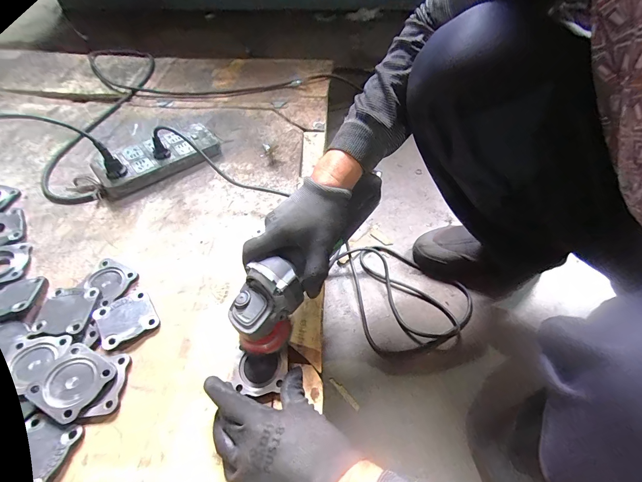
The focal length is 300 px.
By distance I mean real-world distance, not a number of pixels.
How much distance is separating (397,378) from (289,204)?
333mm

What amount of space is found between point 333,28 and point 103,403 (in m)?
1.229

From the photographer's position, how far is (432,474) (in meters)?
0.411

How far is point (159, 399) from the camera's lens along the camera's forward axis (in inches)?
14.38

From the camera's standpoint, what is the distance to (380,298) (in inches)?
22.04

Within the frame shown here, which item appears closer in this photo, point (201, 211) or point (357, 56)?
point (201, 211)

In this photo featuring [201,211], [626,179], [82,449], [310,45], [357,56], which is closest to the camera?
[626,179]

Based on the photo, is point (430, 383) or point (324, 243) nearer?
point (324, 243)

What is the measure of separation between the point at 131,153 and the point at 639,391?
70.1 centimetres

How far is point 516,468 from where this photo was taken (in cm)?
38.2

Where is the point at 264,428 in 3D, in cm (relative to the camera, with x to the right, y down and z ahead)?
(-5.2, 17.3, 27.7)

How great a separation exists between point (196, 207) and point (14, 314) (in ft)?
0.924

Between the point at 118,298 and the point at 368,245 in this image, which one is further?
the point at 368,245

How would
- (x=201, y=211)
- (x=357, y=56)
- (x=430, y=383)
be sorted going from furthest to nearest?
(x=357, y=56) > (x=201, y=211) > (x=430, y=383)

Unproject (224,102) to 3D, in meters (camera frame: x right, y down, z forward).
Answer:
(-0.234, -0.336, 0.730)

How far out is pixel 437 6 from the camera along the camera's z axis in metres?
0.320

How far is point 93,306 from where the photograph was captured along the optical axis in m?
0.420

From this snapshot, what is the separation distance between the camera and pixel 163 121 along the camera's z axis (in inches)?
27.39

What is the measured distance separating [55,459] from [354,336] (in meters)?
0.402

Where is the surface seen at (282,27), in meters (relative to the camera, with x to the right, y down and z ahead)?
(-0.135, -0.751, 1.057)

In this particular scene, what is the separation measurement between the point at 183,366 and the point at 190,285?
0.388 feet

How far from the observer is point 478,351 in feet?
1.633

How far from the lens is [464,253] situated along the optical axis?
55.5 cm
